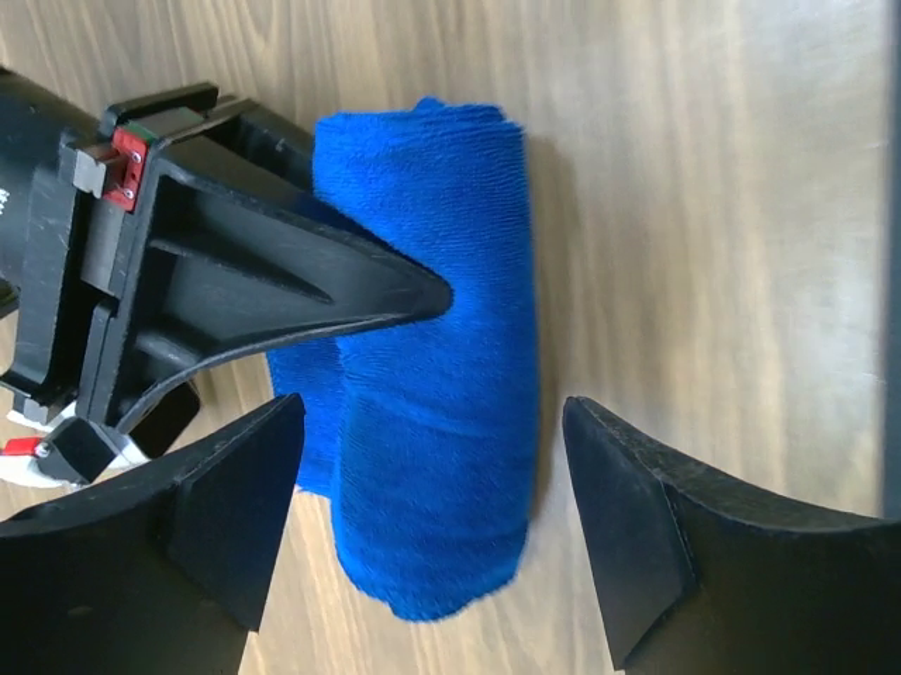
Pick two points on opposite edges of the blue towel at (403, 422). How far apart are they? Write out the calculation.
Actual size ≈ 14.6 cm
Endpoints: (403, 111), (403, 618)
Size in the image = 618 - 111 = 507 px
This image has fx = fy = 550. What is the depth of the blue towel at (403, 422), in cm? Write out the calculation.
Distance from the camera = focal length * actual size / size in the image = 550 * 14.6 / 507 = 15.8 cm
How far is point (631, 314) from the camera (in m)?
0.172
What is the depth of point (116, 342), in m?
0.156
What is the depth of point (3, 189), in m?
0.147
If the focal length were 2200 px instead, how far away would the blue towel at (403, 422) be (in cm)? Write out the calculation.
Distance from the camera = focal length * actual size / size in the image = 2200 * 14.6 / 507 = 63.4 cm
